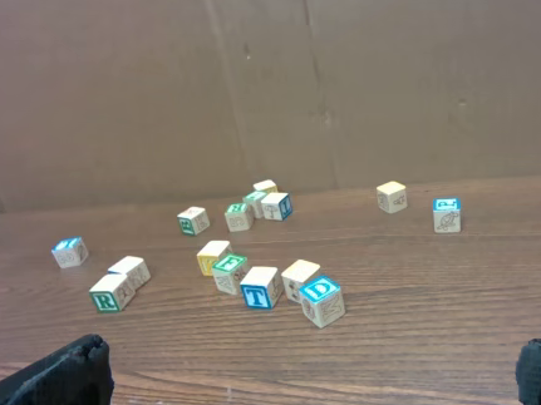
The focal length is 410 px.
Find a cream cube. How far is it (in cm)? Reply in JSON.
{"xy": [300, 272], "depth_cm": 40.5}
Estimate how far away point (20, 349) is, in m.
0.422
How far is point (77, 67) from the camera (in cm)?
68.9
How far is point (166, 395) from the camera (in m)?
0.332
